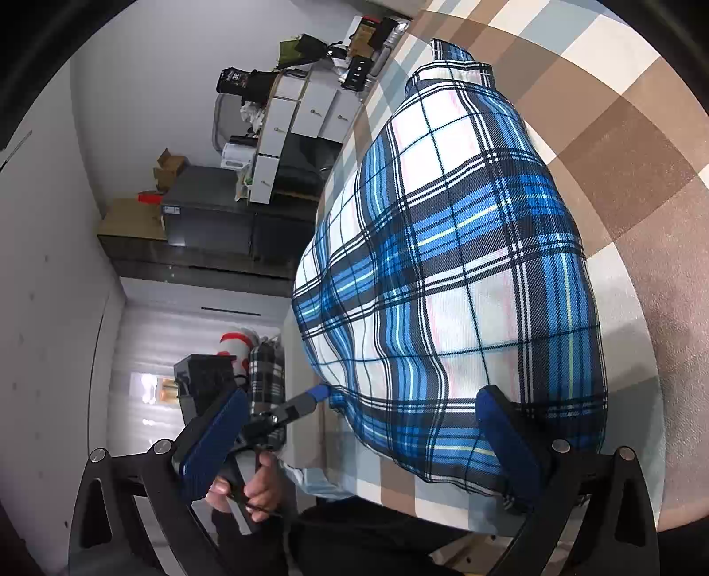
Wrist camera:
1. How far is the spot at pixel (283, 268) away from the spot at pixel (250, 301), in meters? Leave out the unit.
0.70
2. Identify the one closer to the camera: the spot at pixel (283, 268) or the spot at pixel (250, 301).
spot at pixel (283, 268)
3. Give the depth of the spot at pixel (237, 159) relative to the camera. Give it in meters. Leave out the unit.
1.27
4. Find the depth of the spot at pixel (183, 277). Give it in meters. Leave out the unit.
2.26
